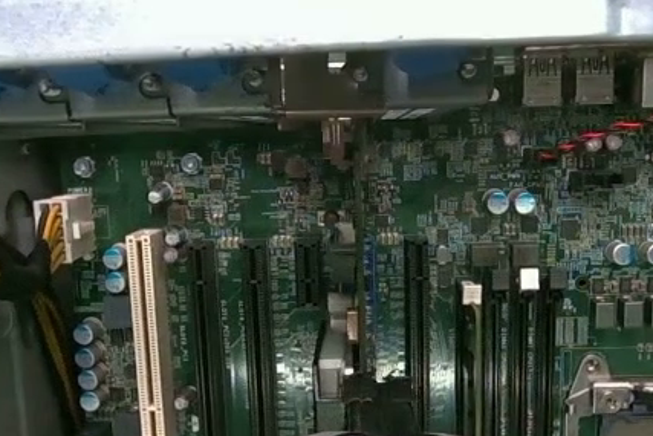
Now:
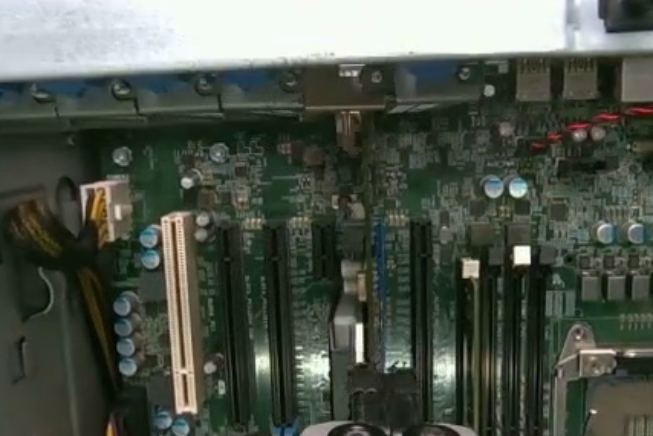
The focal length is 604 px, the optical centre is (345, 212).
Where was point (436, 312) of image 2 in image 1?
[433, 341]
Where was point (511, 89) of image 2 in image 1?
[517, 93]
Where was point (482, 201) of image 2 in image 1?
[485, 217]
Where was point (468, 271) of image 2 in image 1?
[469, 297]
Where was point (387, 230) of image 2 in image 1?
[379, 249]
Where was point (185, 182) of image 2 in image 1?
[153, 197]
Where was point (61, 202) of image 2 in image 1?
[14, 219]
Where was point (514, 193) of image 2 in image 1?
[520, 209]
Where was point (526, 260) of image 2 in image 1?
[534, 284]
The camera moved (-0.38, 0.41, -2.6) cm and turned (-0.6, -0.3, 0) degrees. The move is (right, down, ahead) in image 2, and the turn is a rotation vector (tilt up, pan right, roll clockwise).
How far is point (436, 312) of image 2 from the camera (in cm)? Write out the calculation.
Same point in image 1: (433, 341)
Lens distortion: small
With the camera's turn undone = (433, 341) rotated by (0.6, 0.3, 0) degrees = (436, 334)
Shift in y = 334 - 312 = 22 px
Pixels from centre = 334 - 212 = 122 px
Depth = (focal length * move down - pixels from centre * move ahead) / shift = (604 * 0.41 - 122 * (-2.6)) / 22 = (247.64 - (-317.2)) / 22 = 564.84 / 22 = 25.7 cm
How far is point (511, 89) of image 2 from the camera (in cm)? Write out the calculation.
Same point in image 1: (517, 93)
Lens distortion: small
With the camera's turn undone = (517, 93) rotated by (0.6, 0.3, 0) degrees = (521, 86)
Shift in x = 521 - 511 = 10 px
Pixels from centre = 521 - 345 = 176 px
Depth = (focal length * move right - pixels from centre * move ahead) / shift = (604 * (-0.38) - 176 * (-2.6)) / 10 = (-229.52 - (-457.6)) / 10 = 228.08 / 10 = 22.8 cm
